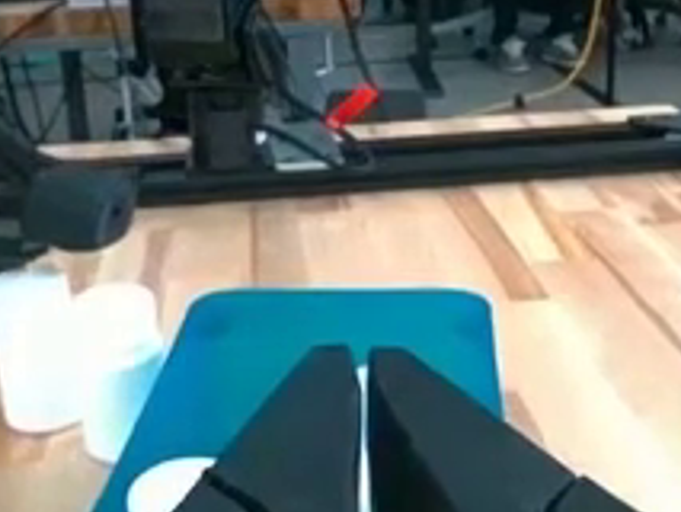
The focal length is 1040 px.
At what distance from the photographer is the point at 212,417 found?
45.0 cm

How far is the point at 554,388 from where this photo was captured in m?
0.505

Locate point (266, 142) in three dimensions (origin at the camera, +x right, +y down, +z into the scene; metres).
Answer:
(-0.057, -0.087, 0.786)

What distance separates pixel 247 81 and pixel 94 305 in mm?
342

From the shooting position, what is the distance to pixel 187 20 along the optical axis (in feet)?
2.290

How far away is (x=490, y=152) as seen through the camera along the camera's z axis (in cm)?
81.5

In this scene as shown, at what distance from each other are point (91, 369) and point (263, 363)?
75mm

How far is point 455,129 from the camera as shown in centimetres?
89.2

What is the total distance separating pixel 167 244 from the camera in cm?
69.4

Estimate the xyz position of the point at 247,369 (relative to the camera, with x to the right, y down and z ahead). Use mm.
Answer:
(-42, 50, 460)

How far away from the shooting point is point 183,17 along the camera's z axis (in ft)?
2.288

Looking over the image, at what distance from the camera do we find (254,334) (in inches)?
17.94

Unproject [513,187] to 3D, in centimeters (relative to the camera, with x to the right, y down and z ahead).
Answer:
(12.5, -5.1, 77.0)

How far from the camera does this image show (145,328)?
43.5 cm
